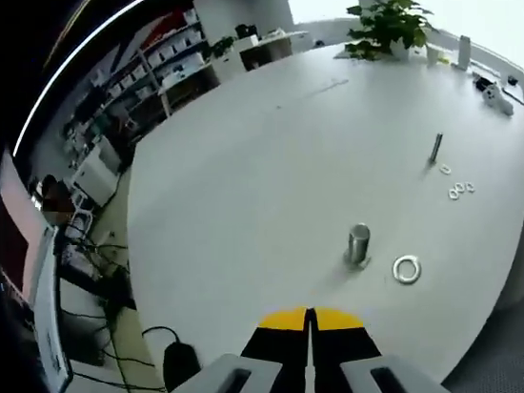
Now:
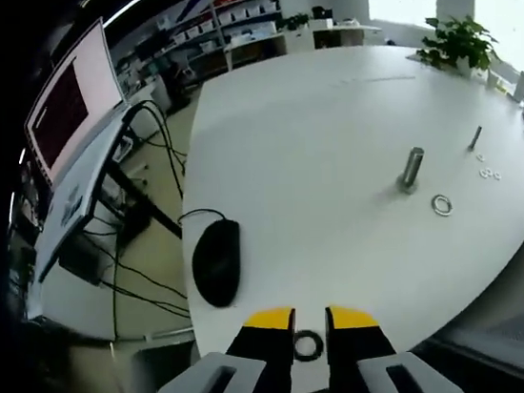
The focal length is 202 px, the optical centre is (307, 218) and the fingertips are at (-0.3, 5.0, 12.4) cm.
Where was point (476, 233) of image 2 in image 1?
[455, 287]
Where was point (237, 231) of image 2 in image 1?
[192, 352]
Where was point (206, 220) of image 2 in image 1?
[163, 340]
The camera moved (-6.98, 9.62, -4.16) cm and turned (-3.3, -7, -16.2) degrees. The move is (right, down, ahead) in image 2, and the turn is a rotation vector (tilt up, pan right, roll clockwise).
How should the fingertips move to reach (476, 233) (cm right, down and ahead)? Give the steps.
Same point in image 1: (455, 287)
Lens distortion: too large to triangulate
Depth ≈ 20.8 cm
Right of the camera ≈ 23.7 cm
Down from the camera ≈ 2.0 cm
From the fingertips = (right, down, depth) − fingertips = (23.7, 2.0, 20.8) − (-0.3, 5.0, 12.4) = (24.0, -3.0, 8.4) cm
Would the fingertips close on that exact spot? no
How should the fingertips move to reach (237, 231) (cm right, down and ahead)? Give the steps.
Same point in image 1: (192, 352)
Lens distortion: too large to triangulate
Depth ≈ 24.8 cm
Right of the camera ≈ -9.0 cm
Down from the camera ≈ 1.6 cm
From the fingertips = (right, down, depth) − fingertips = (-9.0, 1.6, 24.8) − (-0.3, 5.0, 12.4) = (-8.7, -3.4, 12.4) cm
Would the fingertips close on that exact spot? no
